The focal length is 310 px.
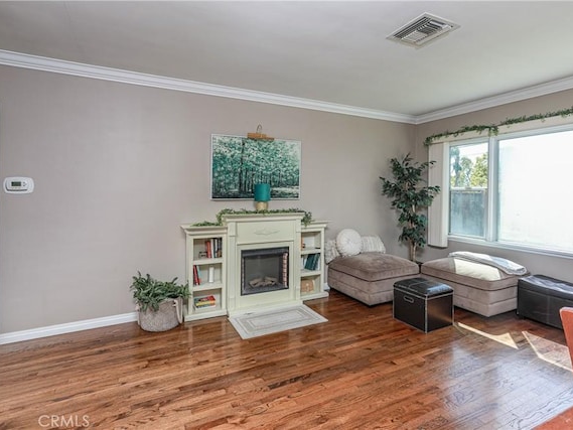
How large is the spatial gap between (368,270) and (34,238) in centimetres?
347

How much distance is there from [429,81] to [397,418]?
3.25 m

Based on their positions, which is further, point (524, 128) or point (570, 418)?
point (524, 128)

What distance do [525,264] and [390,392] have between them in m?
2.81

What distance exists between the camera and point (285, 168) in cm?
409

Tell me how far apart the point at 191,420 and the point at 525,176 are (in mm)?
4357

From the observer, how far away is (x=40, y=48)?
273 cm

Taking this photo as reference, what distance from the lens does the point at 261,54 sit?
9.19 ft

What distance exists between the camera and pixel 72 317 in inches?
123

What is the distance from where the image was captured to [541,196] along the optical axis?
3700 mm

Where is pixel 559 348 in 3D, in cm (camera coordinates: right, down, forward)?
(239, 117, 274)

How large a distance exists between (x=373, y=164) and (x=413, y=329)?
2.55 meters

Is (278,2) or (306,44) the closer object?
(278,2)

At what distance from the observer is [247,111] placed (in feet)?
12.7

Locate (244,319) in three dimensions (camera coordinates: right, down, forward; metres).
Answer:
(-0.45, 1.12, 3.38)

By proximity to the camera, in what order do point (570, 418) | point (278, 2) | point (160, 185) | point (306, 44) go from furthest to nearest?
point (160, 185) → point (306, 44) → point (278, 2) → point (570, 418)

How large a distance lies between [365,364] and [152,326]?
2.03 meters

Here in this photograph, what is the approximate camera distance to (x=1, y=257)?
2862 mm

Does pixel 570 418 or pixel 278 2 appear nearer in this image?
pixel 570 418

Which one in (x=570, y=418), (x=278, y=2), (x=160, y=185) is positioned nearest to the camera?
(x=570, y=418)

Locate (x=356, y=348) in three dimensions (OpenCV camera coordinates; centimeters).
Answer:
(62, 118, 277)

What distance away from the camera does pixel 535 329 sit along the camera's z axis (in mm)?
3158

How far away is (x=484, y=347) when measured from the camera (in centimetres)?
278
